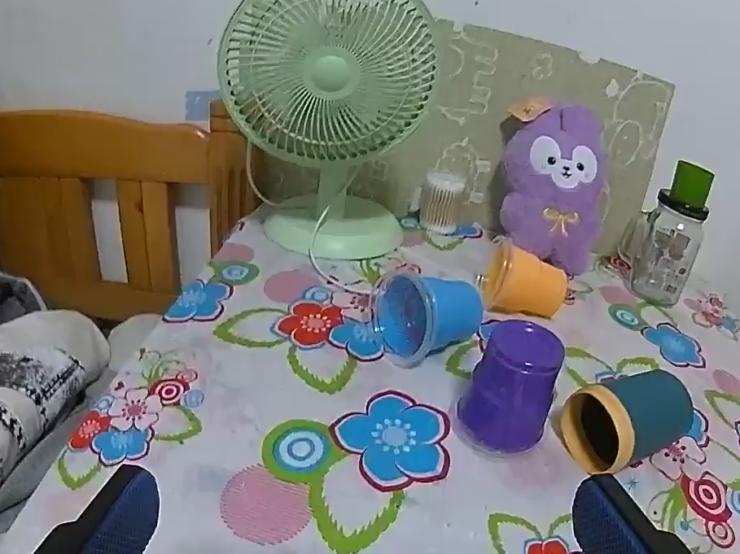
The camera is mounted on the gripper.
If an ultrasonic sensor beside the lens pinged both, which echo would return first: the purple cup @ 510,387 or the purple plush toy?
[A] the purple plush toy
[B] the purple cup
Answer: [B]
If this picture were projected onto a translucent screen, which side would the purple plush toy be on for someone watching from behind it: right or left?
[A] left
[B] right
Answer: [A]
In a mirror-image copy of the picture, is the green lid farther left than the green desk fan?
[A] no
[B] yes
Answer: [B]
Dragging both straight at the camera, does the green lid reach it after the purple cup @ 510,387?
[A] no
[B] yes
Answer: [B]
Reading the image from its right edge, does the green lid come later than the blue cup @ 427,316?
[A] no
[B] yes
Answer: [A]
Would it be false to say the purple plush toy is to the right of the green desk fan from the camera's view?
[A] no
[B] yes
Answer: [A]
